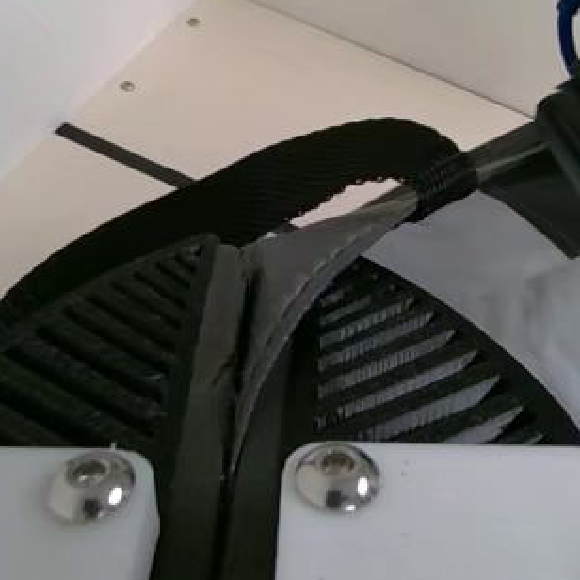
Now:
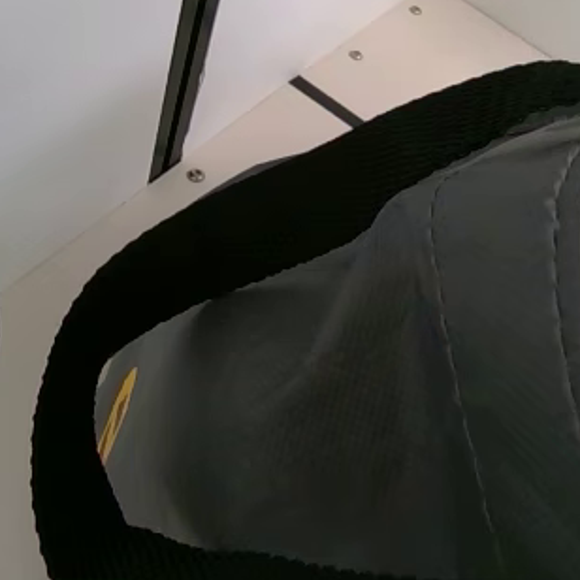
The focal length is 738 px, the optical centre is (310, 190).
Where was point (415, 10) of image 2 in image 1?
[193, 22]
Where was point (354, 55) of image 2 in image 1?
[126, 86]
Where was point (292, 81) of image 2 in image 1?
[59, 131]
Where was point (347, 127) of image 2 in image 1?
[119, 163]
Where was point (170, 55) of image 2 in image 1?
out of view
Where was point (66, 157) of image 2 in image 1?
out of view
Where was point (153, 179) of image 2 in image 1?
out of view
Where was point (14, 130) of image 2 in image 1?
out of view
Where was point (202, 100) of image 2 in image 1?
out of view
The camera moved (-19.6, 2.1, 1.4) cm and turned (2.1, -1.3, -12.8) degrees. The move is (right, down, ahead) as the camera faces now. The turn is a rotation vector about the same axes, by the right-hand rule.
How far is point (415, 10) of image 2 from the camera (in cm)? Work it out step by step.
Match in image 1: (193, 22)
Lens distortion: small
Without the rotation = (193, 22) rotated by (-2.1, 1.3, 12.8) degrees = (247, 31)
Disparity in x = 247 - 415 = -168 px
Pixels from centre = 247 - 310 = -63 px
Depth = (focal length * move right - pixels from centre * move ahead) / disparity = (738 * (-19.6) - (-63) * 1.4) / (-168) = (-14464.8 - (-88.2)) / (-168) = -14376.6 / (-168) = 85.6 cm
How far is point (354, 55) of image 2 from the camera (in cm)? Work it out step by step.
Match in image 1: (126, 86)
Lens distortion: small
Without the rotation = (126, 86) rotated by (-2.1, 1.3, 12.8) degrees = (169, 78)
Disparity in x = 169 - 354 = -185 px
Pixels from centre = 169 - 310 = -141 px
Depth = (focal length * move right - pixels from centre * move ahead) / disparity = (738 * (-19.6) - (-141) * 1.4) / (-185) = (-14464.8 - (-197.4)) / (-185) = -14267.4 / (-185) = 77.1 cm
